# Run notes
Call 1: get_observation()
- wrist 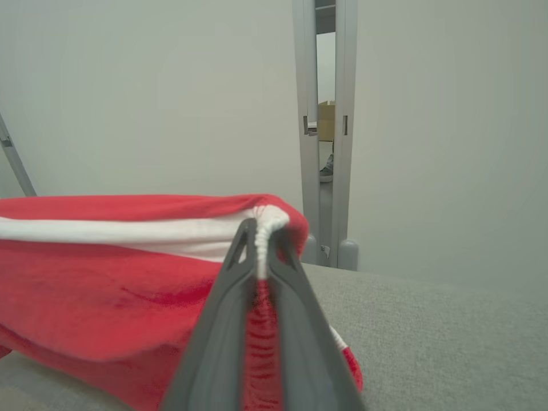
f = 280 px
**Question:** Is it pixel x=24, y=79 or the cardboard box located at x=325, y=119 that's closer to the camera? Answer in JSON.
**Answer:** {"answer": "cardboard box located at x=325, y=119"}

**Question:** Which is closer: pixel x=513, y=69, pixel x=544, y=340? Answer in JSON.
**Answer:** {"answer": "pixel x=544, y=340"}

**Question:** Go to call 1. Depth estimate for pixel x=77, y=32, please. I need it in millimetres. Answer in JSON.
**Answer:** {"answer_mm": 600}

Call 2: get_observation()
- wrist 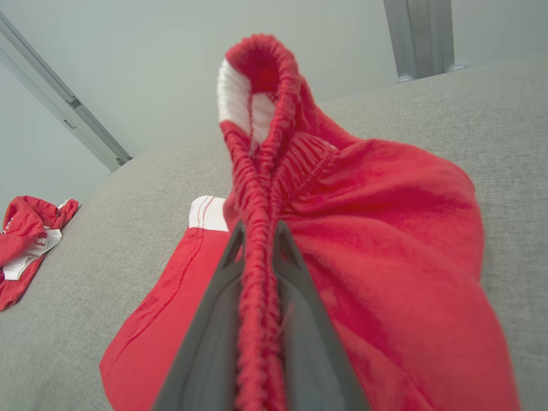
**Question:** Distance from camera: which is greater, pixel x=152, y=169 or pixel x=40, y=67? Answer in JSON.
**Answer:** {"answer": "pixel x=40, y=67"}

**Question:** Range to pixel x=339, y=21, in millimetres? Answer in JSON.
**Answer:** {"answer_mm": 533}

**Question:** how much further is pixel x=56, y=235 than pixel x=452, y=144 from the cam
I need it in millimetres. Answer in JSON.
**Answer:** {"answer_mm": 218}

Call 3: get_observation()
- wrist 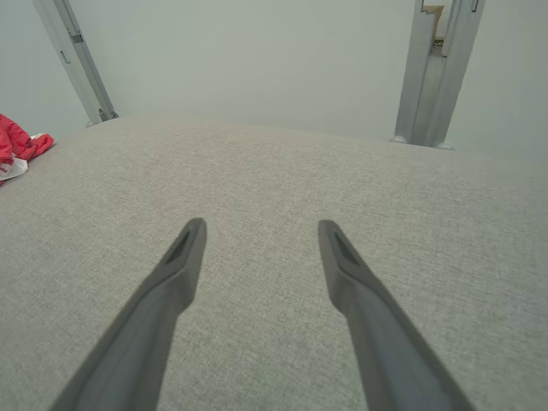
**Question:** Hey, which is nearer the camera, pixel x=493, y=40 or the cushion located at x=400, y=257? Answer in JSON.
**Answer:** {"answer": "cushion located at x=400, y=257"}

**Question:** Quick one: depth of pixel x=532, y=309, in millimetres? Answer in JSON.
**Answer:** {"answer_mm": 165}

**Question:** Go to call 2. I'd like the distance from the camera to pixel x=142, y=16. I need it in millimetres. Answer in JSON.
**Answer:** {"answer_mm": 640}

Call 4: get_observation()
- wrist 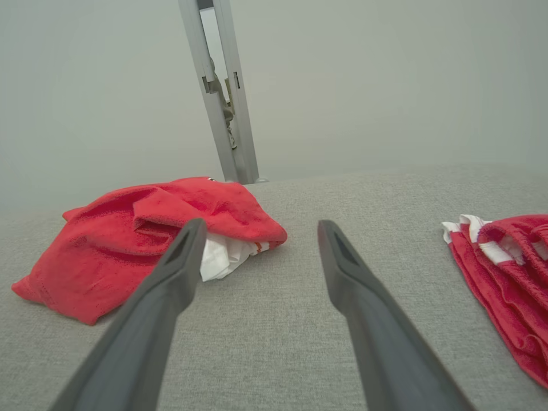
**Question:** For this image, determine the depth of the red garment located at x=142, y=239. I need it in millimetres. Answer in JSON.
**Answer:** {"answer_mm": 229}

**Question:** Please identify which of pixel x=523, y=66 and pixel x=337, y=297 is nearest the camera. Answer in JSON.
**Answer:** {"answer": "pixel x=337, y=297"}

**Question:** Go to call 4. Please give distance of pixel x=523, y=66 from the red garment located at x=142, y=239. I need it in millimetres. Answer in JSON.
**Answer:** {"answer_mm": 823}

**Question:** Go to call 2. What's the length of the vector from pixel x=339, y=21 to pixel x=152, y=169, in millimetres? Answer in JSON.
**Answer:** {"answer_mm": 442}

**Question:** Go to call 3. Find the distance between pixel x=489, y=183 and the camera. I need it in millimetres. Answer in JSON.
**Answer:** {"answer_mm": 265}

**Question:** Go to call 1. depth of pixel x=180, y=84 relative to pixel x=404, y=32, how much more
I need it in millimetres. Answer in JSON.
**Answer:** {"answer_mm": 140}

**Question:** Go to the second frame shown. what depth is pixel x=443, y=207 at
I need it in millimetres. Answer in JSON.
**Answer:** {"answer_mm": 135}

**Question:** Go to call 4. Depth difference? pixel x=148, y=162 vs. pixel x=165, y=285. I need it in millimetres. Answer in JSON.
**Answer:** {"answer_mm": 666}

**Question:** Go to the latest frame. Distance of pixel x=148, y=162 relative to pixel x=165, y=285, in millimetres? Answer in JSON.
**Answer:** {"answer_mm": 748}

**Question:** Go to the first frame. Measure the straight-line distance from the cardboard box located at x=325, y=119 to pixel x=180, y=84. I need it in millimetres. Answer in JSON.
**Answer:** {"answer_mm": 313}

